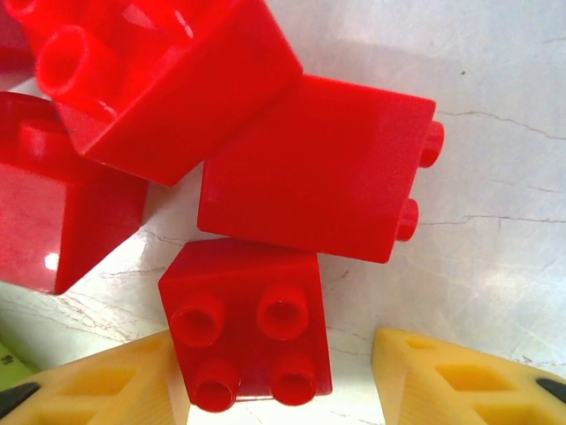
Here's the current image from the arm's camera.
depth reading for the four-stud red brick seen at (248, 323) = 0.07 m
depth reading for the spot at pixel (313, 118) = 0.06 m
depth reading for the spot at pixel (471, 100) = 0.07 m
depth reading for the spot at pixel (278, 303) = 0.07 m
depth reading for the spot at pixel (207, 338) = 0.07 m
